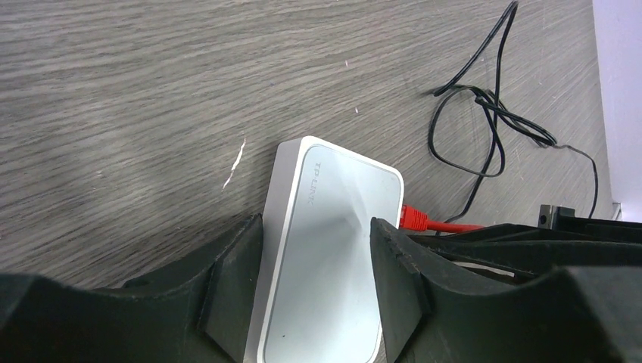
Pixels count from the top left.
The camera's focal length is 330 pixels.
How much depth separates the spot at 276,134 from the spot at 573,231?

approximately 1.1in

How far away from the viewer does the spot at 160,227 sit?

approximately 5.0in

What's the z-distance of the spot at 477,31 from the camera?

approximately 11.3in

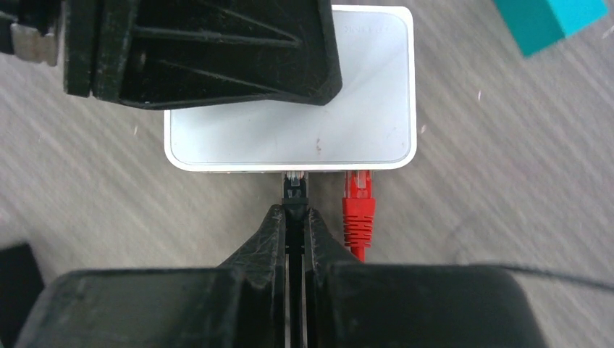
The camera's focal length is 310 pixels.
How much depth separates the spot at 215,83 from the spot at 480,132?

approximately 2.6in

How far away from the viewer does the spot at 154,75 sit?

approximately 3.3in

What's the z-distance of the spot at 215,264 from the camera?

approximately 5.8in

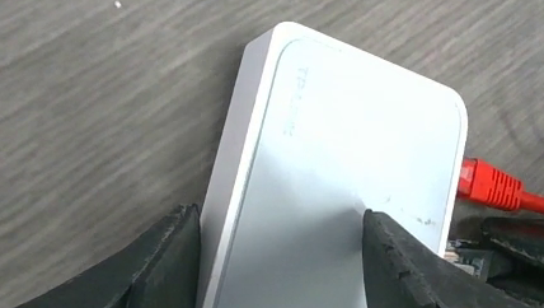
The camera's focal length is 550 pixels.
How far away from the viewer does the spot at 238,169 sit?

approximately 5.3in

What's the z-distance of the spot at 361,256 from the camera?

approximately 5.7in

